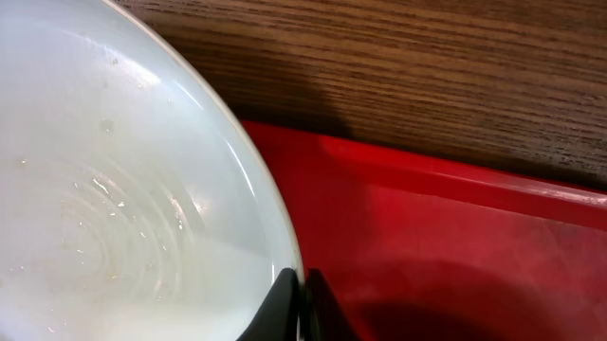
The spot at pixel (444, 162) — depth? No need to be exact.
9 centimeters
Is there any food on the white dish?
No, the visible part of the white dish has no food on it.
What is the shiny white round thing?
A plate
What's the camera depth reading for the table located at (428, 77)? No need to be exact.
10 centimeters
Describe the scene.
A shiny white plate fills the left side of the view, with part of it out of frame. Beside it is a glossy red tray-like object with a raised edge, on a brown wood-grain surface. Dark gripper tips show at the bottom, by the plate's rim.
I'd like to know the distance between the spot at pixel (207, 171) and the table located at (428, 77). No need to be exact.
8 centimeters
